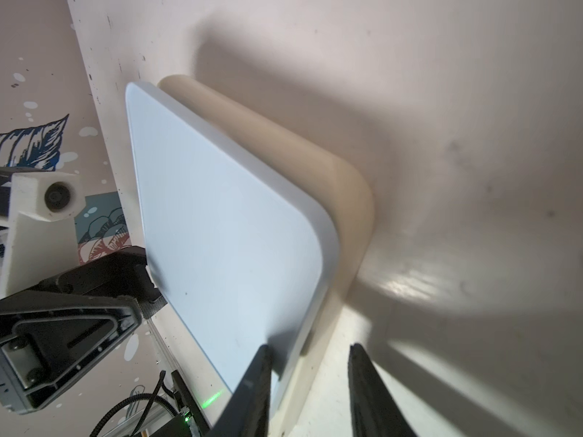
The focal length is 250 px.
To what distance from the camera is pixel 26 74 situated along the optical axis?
0.425 m

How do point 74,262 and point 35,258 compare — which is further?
point 74,262

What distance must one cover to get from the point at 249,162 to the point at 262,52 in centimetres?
3.6

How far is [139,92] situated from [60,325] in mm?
150

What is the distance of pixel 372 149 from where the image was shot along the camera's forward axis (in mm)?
64

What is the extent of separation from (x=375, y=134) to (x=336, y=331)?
7.2 cm

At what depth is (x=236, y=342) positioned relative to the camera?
114 millimetres

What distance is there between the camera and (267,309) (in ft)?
0.292

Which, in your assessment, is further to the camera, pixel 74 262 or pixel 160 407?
pixel 160 407

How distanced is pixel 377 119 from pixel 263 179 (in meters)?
0.034

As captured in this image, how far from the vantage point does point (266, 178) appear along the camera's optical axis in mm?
70

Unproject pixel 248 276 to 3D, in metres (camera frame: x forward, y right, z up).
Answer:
(0.092, -0.015, -0.020)

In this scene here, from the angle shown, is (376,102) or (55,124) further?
(55,124)

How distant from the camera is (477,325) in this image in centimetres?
5.8

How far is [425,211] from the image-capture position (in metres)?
0.059

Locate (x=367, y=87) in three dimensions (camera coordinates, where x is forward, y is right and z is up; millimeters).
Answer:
(60, 19, 30)

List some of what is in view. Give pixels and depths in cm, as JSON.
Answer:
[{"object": "scale", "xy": [223, 211], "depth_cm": 8.9}]

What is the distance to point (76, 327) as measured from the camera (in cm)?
16.9
